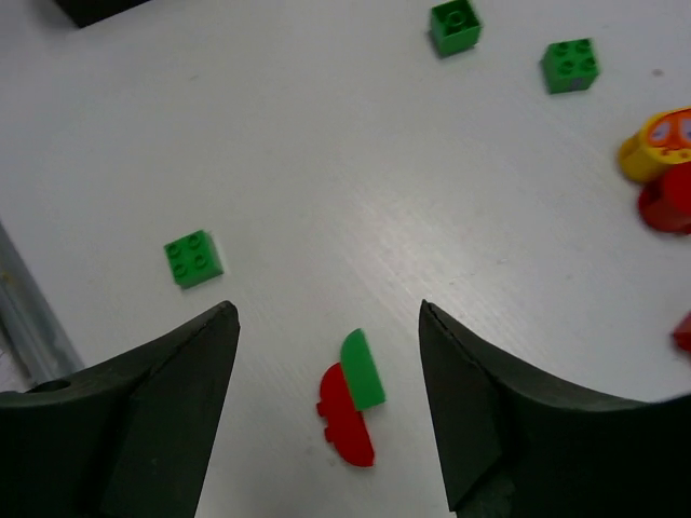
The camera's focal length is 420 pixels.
(1) Does the yellow lego seen at [650, 147] fall at a range of less than 700mm from the camera? Write 1 for yes and 0 for no.
Solution: 1
(2) Could you estimate how far the red half-round lego seen at [346, 419] is from the camera? Roughly is fine.
Solution: 256mm or so.
(3) From this vantage point, how far off is the green half-round lego seen at [364, 370]? Roughly is fine.
Solution: Approximately 261mm.
(4) What distance separates the point at [145, 334] from the camera? Roughly is fine.
Solution: Somewhere near 315mm.
